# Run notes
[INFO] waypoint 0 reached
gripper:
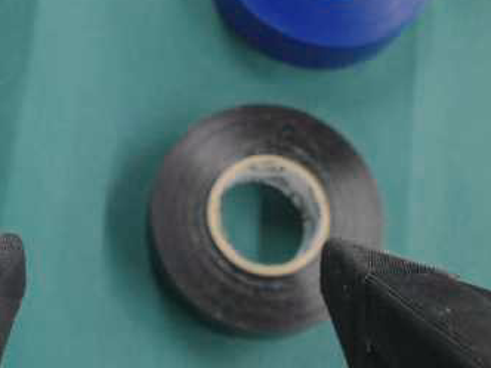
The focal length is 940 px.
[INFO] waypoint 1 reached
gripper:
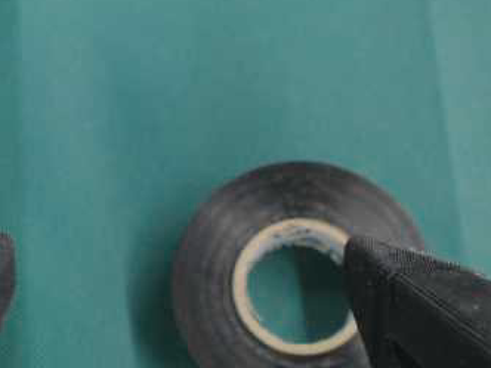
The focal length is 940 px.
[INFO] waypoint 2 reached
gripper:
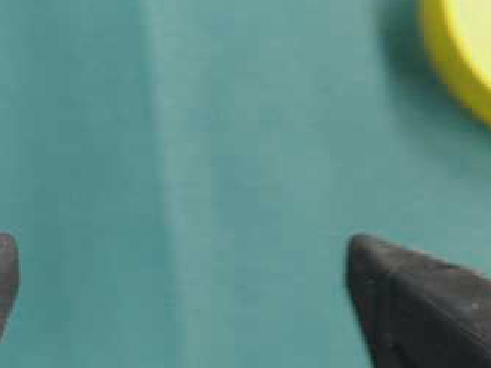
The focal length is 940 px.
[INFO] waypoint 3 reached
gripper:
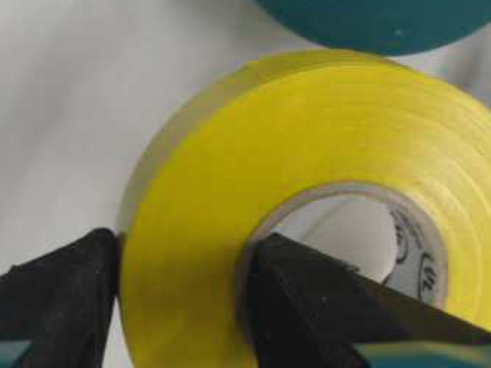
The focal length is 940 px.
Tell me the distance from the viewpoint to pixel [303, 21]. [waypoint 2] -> Estimated at 25.3cm.
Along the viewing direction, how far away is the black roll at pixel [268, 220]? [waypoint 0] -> The camera is 30.1cm from the black roll at pixel [268, 220].
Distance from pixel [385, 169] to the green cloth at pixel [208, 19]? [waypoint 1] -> It's about 7.2cm.
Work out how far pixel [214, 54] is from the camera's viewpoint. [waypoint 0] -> About 31.4cm.
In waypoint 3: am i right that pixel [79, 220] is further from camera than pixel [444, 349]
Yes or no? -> Yes
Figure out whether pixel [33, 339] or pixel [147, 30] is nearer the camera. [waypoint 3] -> Pixel [33, 339], I think.
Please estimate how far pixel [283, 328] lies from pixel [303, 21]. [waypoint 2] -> Straight line: 8.1cm.
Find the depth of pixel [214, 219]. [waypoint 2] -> It's roughly 23.9cm from the lens.
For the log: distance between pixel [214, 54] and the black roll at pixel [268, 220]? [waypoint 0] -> It's about 5.9cm.
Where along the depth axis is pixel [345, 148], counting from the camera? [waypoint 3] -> I'd say 13.4cm.
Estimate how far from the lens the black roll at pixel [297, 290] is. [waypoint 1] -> It's about 27.3cm away.
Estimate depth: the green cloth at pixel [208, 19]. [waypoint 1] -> I'd say 29.9cm.
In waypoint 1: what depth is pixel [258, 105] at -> I'd estimate 29.1cm.
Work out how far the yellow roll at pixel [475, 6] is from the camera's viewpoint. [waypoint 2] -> I'd say 24.3cm.
